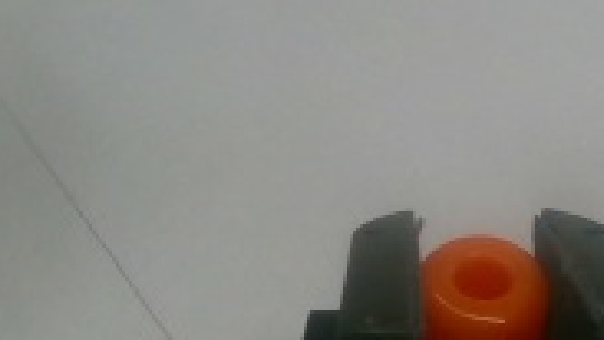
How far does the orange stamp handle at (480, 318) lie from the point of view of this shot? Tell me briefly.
That's 8.6 centimeters.
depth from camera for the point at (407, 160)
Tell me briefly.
18.7 centimeters, roughly.
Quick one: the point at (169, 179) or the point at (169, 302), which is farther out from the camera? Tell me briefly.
The point at (169, 179) is the farther one.
